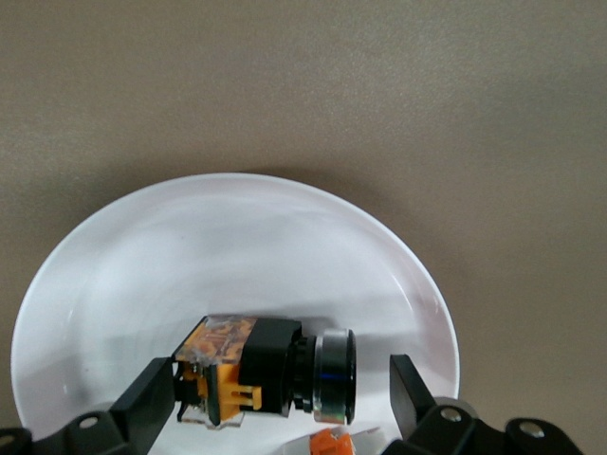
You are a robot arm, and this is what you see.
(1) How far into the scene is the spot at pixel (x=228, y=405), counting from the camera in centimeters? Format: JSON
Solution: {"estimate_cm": 13.2}
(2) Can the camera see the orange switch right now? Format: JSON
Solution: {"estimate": true}
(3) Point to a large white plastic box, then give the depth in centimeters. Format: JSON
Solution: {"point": null, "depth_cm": null}
